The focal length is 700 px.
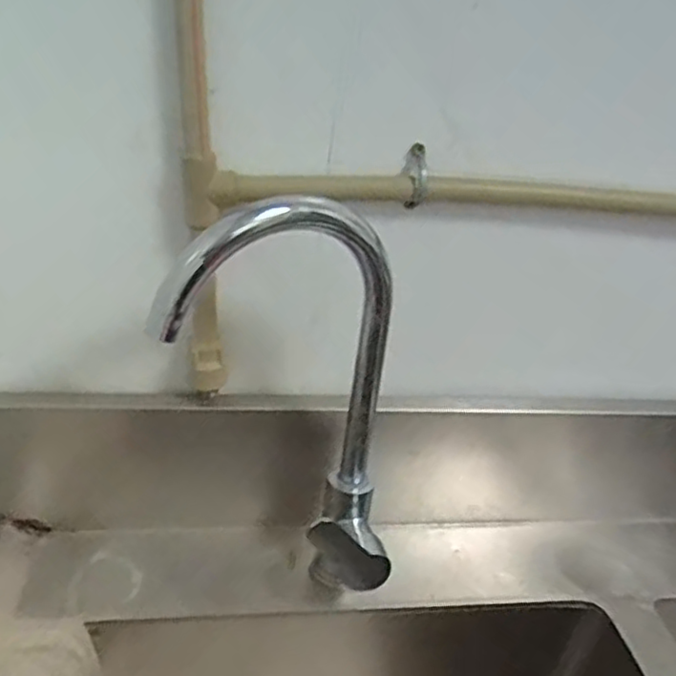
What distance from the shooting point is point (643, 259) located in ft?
2.325

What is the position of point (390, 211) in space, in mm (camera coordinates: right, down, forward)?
(46, -111, 622)

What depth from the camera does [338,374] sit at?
691mm

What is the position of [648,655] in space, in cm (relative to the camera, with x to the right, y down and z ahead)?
(28.2, 28.9, 64.3)

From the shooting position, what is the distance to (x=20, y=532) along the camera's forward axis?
67.1cm

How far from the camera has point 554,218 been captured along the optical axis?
0.673 m

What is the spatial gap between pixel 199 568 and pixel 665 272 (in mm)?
558

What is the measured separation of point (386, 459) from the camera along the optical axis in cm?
72.1

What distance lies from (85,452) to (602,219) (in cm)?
54.8

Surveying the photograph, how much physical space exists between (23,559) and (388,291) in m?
0.428

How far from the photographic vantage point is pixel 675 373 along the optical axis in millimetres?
873

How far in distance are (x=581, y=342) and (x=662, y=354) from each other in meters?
0.095

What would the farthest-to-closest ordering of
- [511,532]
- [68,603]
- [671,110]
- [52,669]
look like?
1. [511,532]
2. [68,603]
3. [52,669]
4. [671,110]

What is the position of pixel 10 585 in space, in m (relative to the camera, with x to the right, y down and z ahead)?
(-0.292, 0.220, 0.609)

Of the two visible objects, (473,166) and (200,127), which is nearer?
(200,127)

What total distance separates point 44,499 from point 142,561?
0.117m

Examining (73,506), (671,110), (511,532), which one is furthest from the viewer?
(511,532)

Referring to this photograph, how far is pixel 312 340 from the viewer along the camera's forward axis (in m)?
0.681

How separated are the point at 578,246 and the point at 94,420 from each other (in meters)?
0.512

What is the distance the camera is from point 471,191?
0.598 meters

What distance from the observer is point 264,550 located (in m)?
0.714

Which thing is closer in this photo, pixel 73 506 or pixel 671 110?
pixel 671 110
